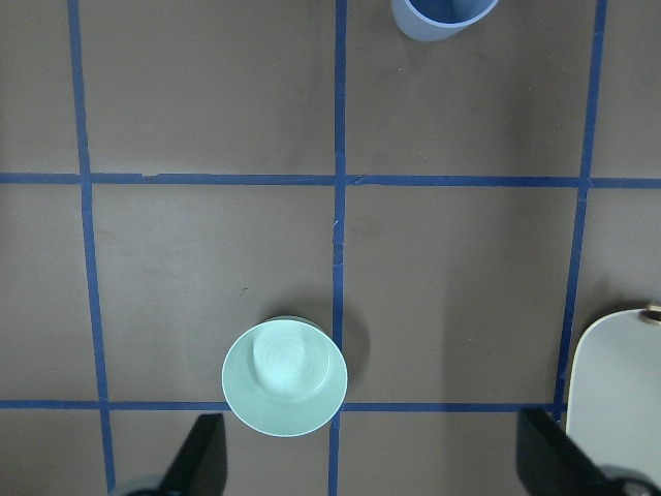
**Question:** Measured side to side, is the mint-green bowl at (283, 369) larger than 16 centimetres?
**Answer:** nope

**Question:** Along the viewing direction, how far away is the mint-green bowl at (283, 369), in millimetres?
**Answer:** ~498 millimetres

